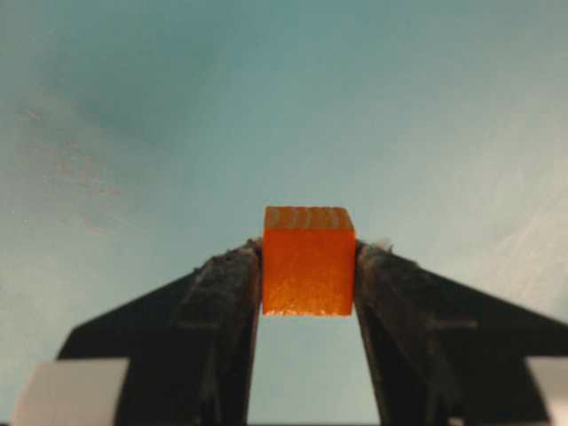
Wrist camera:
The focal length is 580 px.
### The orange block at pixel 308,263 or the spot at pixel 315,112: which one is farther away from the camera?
the spot at pixel 315,112

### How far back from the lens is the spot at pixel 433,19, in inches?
12.0 in

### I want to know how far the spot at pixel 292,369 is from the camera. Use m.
0.356 m

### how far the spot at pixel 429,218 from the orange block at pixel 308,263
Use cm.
20.4 cm

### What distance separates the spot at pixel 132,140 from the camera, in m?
0.330 m

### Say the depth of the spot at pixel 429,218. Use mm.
328 mm

